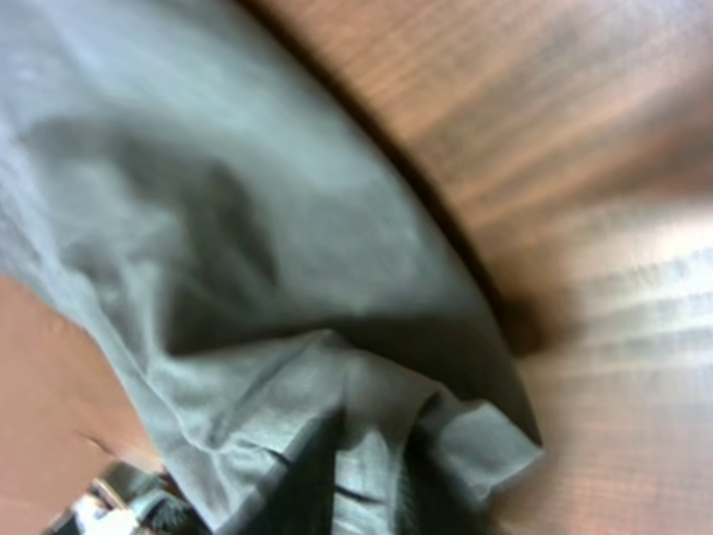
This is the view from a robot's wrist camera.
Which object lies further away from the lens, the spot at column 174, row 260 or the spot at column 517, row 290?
The spot at column 174, row 260
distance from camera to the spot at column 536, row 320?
120 millimetres
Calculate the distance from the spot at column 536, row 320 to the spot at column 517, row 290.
9 millimetres
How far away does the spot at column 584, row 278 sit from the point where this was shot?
106 millimetres
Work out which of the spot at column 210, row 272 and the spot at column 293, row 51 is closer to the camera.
The spot at column 293, row 51
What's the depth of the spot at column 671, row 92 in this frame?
78 millimetres
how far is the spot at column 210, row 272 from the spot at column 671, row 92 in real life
130 millimetres
